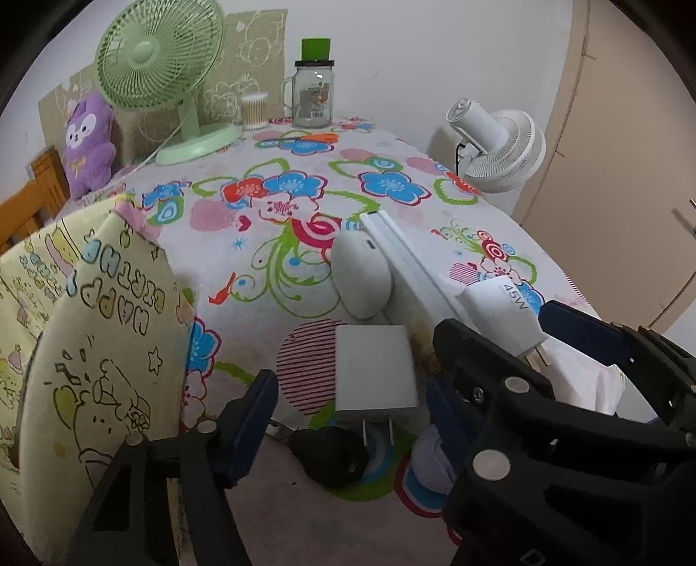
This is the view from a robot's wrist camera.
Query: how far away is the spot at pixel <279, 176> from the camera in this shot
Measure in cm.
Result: 28.1 cm
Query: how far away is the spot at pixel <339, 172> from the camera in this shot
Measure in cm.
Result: 29.3 cm
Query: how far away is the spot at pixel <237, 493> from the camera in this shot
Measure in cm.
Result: 9.9 cm
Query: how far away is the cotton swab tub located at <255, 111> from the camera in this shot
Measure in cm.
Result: 39.5 cm
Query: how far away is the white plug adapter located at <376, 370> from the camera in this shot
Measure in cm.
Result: 12.3 cm
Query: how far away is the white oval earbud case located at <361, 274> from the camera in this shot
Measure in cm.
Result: 14.2 cm
